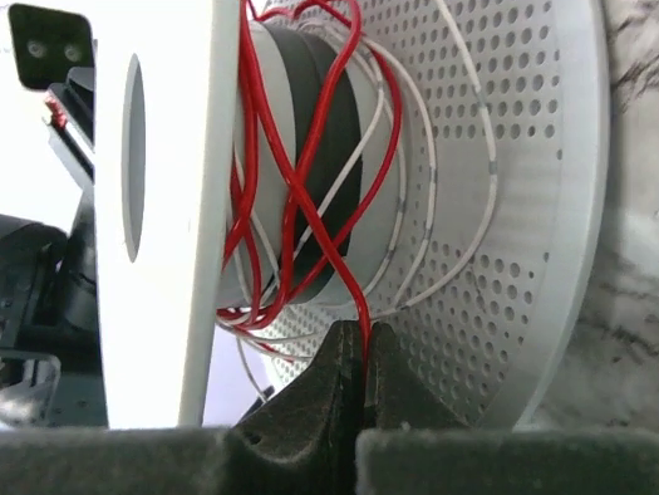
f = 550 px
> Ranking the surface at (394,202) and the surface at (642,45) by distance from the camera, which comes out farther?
surface at (394,202)
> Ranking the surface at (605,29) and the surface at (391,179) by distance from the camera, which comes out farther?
surface at (391,179)
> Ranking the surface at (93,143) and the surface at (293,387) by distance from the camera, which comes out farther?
surface at (93,143)
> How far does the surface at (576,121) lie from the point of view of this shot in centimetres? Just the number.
9.7
